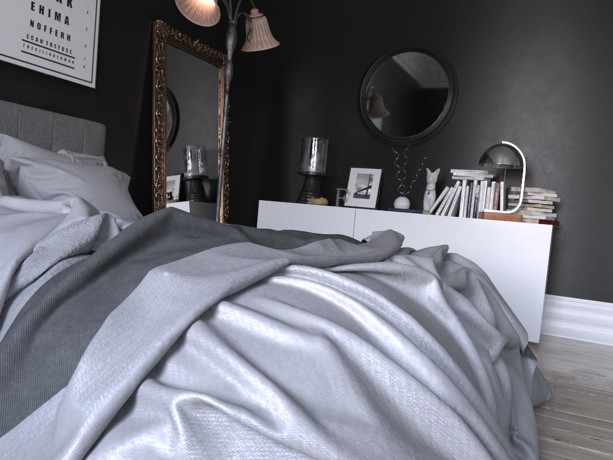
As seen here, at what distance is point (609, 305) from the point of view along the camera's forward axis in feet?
13.5

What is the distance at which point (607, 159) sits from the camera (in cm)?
412

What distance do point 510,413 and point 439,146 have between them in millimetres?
3199

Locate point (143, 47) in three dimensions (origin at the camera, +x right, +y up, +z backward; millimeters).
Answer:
(-1236, 1471, -4035)

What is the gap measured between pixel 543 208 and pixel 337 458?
3.66 meters

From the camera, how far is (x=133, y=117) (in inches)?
158

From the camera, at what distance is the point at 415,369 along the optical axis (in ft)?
3.70

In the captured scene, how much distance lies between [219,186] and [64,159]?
115 centimetres

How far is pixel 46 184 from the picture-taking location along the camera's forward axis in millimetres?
2704

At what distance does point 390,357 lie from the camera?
1146 mm

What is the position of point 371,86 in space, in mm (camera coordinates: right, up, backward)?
(603, 1429, -4926)

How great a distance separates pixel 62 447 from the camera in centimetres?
90

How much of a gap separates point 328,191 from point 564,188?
6.78ft

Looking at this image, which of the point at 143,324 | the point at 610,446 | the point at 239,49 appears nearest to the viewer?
the point at 143,324

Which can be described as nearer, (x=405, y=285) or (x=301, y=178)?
(x=405, y=285)

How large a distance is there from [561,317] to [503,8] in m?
2.60

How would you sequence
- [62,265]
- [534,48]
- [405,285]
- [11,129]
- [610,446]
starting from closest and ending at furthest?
[62,265] < [405,285] < [610,446] < [11,129] < [534,48]

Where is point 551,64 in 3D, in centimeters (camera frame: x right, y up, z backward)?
(198, 142, -429)

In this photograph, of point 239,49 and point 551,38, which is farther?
point 239,49

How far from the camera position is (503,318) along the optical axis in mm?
2166

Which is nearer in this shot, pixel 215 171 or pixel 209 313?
pixel 209 313

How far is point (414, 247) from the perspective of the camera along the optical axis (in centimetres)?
414

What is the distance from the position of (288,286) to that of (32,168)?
2.04m
